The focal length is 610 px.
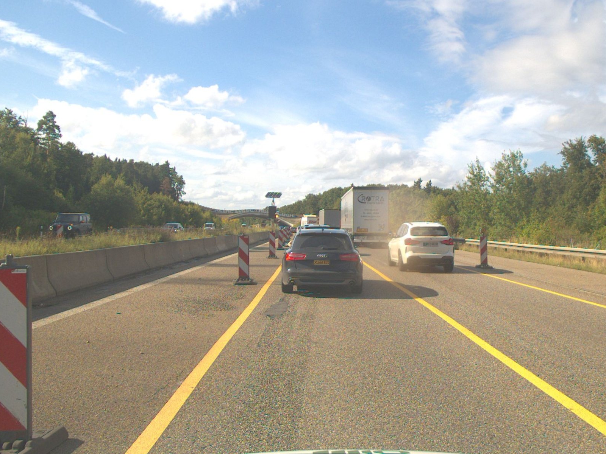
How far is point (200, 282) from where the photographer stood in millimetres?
16431

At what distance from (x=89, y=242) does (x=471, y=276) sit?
1119 centimetres

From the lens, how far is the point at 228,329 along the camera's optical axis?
9.11 metres

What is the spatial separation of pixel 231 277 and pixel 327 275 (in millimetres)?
5652

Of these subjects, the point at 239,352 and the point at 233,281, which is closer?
the point at 239,352

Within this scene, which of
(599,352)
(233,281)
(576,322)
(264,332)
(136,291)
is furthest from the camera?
(233,281)

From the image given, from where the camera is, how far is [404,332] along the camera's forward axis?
350 inches

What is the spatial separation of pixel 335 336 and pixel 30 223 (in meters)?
57.3

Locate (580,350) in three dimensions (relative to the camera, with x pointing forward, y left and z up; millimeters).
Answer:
(7540, -3476, -1483)

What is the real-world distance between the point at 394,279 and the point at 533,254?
13893 mm

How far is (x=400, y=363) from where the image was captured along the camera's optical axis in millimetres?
6903

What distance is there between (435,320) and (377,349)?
2.62 m

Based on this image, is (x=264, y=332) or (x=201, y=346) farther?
(x=264, y=332)

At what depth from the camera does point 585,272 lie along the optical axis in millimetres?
20110

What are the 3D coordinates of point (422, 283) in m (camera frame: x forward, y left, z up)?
(16.49, -3.23, -1.45)

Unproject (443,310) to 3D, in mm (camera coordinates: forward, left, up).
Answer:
(11214, -2597, -1468)

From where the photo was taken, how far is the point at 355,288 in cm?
1369

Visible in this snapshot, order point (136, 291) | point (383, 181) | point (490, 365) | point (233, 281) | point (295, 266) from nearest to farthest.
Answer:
point (490, 365) < point (295, 266) < point (136, 291) < point (233, 281) < point (383, 181)

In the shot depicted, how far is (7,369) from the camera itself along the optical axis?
4065mm

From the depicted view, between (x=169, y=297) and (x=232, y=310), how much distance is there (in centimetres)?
241

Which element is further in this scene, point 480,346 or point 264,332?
point 264,332

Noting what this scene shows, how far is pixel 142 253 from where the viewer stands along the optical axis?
19526 mm

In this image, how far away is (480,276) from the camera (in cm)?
1878
